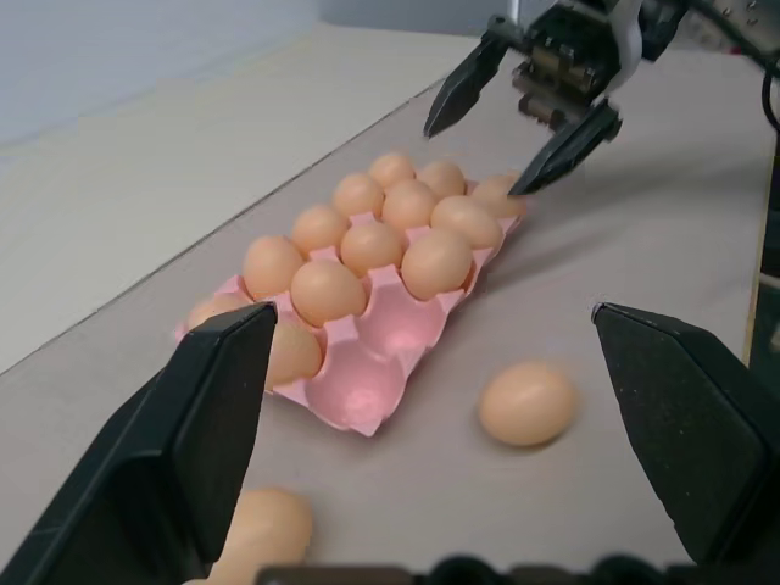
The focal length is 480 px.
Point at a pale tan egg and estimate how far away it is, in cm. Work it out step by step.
Location: (529, 401)
Opposite edges: (483, 427), (570, 383)
Apparent span = sqrt((570 - 483)^2 + (427 - 383)^2) = 97 px
Physical span ≈ 4.4 cm
Distance from the camera = focal length * physical span / apparent span = 480 * 4.4 / 97 = 21.8 cm
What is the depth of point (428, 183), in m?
0.354
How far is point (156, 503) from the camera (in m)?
0.061
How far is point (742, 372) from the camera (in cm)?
6.9
